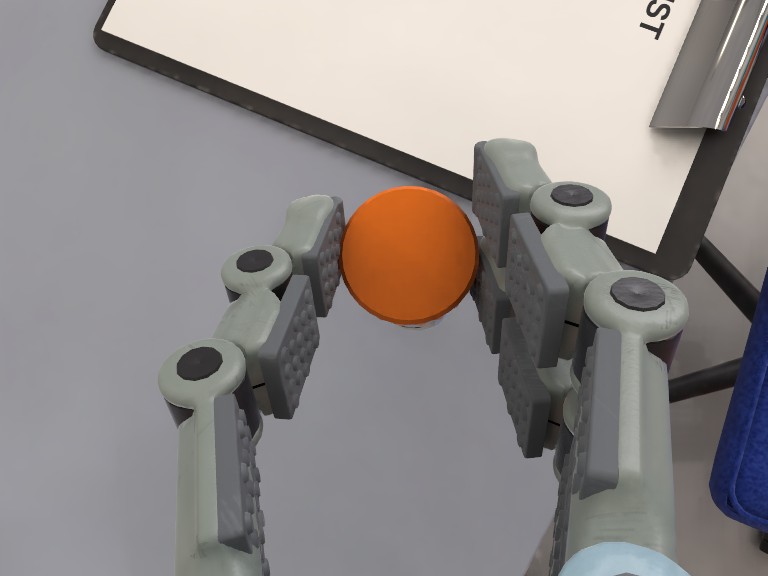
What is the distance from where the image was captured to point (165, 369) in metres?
0.102

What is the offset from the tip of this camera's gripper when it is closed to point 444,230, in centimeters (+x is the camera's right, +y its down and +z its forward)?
(0.9, -0.3, -0.2)

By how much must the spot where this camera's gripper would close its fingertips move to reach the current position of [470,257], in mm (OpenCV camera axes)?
(15, 4, -4)

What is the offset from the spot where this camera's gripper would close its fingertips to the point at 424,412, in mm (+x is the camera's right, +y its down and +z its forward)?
(13, 69, 131)

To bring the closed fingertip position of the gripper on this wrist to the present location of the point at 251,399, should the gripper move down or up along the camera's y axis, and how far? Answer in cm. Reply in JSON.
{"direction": "down", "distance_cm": 3.1}

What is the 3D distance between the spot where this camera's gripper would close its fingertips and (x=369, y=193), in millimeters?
150

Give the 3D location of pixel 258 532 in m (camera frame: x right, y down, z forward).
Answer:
(-0.018, 0.036, 0.087)

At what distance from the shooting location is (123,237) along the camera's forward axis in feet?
0.976

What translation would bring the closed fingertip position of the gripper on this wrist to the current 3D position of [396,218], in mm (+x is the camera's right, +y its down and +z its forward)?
(-3, -6, -1)

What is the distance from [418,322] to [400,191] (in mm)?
32

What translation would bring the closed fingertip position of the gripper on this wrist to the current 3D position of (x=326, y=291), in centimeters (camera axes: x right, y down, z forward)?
(-1.9, 1.2, -1.0)

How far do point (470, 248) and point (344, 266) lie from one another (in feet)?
0.100

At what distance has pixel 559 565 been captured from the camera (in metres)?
0.086

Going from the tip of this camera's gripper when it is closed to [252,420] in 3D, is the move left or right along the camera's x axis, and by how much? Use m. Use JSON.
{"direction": "left", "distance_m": 0.030}

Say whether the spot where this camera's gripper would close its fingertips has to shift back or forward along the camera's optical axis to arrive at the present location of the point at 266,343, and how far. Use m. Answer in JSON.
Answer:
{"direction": "back", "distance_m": 0.039}

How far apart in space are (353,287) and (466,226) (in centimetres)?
3.1

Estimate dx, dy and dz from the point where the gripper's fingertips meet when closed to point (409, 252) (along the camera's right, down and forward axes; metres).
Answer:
(0.000, 0.003, -0.002)

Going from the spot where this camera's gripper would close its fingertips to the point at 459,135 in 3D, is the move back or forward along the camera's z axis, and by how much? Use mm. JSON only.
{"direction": "forward", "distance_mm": 141}

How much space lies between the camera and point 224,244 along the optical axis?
0.293 m

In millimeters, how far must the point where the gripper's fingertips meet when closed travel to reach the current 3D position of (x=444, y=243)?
9
